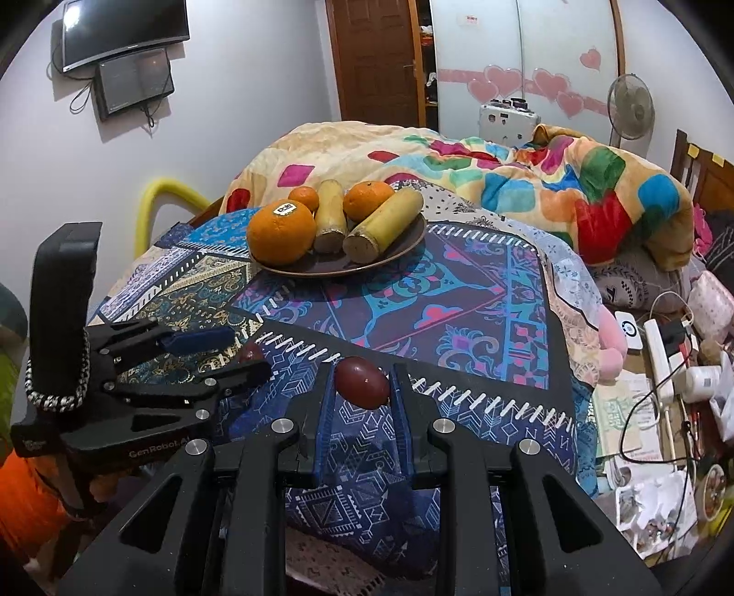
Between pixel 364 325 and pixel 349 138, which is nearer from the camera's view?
pixel 364 325

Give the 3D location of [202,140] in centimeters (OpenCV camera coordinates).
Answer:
(-85.9, -89.7, 119.3)

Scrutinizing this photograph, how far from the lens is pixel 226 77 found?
1.16 meters

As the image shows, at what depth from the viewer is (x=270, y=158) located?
0.74 m

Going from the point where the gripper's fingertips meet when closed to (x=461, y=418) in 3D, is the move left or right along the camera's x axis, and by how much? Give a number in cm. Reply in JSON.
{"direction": "right", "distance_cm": 5.9}

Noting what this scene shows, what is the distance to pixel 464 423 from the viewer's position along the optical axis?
0.476 ft

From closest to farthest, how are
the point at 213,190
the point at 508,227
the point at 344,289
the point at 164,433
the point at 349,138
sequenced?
1. the point at 164,433
2. the point at 344,289
3. the point at 508,227
4. the point at 349,138
5. the point at 213,190

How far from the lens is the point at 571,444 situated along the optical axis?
4.81 inches

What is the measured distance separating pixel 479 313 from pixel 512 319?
2.8 centimetres

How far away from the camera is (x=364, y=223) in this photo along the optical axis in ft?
0.81

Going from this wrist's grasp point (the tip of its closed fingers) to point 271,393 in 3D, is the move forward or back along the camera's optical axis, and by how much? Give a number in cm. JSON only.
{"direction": "forward", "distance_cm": 4.4}

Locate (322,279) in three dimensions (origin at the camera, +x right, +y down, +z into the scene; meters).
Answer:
(-0.034, -0.023, 0.262)

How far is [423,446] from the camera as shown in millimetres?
72

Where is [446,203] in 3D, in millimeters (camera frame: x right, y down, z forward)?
(153, -178, 461)

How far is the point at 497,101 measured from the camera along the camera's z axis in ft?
4.14

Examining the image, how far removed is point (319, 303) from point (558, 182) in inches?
28.46

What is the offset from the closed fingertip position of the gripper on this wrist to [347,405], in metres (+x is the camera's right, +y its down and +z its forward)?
(-0.008, 0.024, 0.035)

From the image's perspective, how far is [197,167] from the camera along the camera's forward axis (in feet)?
4.02

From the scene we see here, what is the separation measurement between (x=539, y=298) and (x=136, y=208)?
1.46 metres

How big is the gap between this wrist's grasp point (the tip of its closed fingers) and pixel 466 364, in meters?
0.09

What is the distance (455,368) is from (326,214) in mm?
192

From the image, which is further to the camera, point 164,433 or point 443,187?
point 443,187

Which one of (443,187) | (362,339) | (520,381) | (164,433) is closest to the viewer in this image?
(164,433)

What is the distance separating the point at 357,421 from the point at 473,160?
0.73 metres

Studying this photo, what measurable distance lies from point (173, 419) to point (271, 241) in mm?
168

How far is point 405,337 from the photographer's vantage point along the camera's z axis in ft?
0.66
